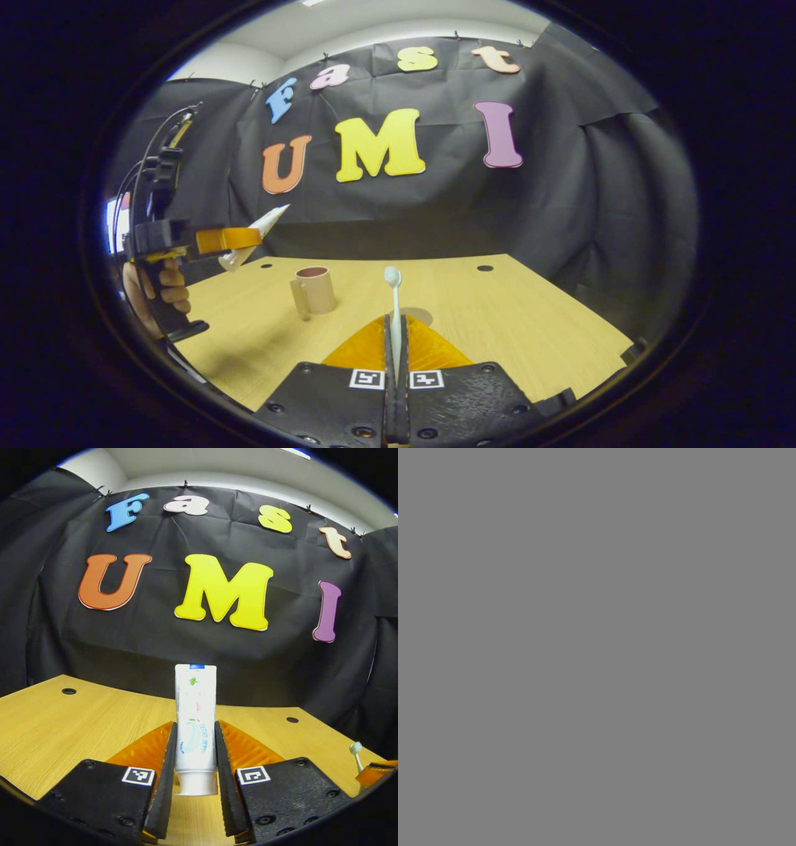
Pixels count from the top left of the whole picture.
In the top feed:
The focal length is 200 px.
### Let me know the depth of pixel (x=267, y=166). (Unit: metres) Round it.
It's about 0.83 m away.

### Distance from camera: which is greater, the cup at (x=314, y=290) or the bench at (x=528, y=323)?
It would be the cup.

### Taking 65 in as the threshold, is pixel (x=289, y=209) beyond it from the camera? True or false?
False.

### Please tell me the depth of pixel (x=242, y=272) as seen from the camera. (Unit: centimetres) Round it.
Looks like 63 cm.

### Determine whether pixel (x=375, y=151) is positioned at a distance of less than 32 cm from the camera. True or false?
False.

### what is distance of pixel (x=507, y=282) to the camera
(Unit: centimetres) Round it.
About 46 cm.

